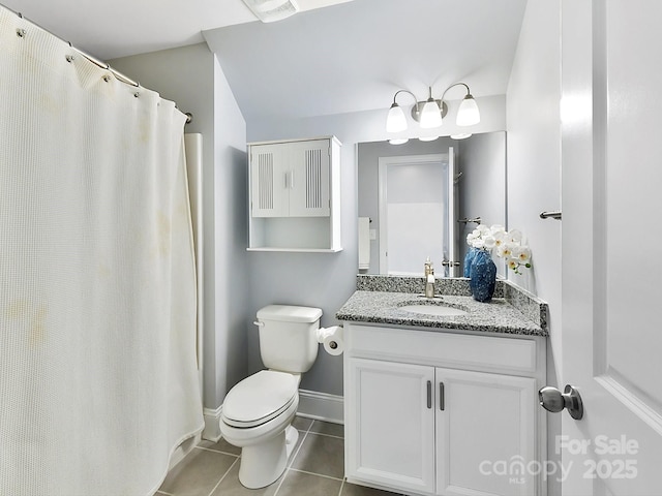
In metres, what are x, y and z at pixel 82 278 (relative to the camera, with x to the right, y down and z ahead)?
(-0.94, 0.12, 1.17)

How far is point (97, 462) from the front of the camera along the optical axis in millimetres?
1195

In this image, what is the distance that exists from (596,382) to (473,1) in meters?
1.64

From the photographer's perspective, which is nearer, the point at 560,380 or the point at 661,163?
the point at 661,163

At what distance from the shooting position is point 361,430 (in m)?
1.38

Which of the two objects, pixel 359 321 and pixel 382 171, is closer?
pixel 359 321

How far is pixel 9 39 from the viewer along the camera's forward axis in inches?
37.9

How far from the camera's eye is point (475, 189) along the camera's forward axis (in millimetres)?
1784

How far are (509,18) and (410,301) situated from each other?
57.2 inches

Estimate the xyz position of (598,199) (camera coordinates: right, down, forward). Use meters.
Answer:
(0.44, -0.08, 0.51)

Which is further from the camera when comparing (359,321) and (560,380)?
(359,321)

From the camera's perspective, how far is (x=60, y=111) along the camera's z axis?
1.10 metres

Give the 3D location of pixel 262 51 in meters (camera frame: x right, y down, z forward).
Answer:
(-0.39, -1.12, 1.76)

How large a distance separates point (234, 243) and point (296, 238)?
41cm

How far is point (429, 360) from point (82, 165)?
1580mm

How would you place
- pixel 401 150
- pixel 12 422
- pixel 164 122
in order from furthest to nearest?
pixel 401 150 → pixel 164 122 → pixel 12 422

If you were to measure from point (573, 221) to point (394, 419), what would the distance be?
3.59 ft

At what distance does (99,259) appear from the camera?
124 cm

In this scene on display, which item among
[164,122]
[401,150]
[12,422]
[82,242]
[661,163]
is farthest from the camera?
[401,150]

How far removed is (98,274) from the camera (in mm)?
1236

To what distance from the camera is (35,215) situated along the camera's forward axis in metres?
1.03

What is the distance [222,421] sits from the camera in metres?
1.46

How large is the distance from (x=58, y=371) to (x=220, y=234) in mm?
998
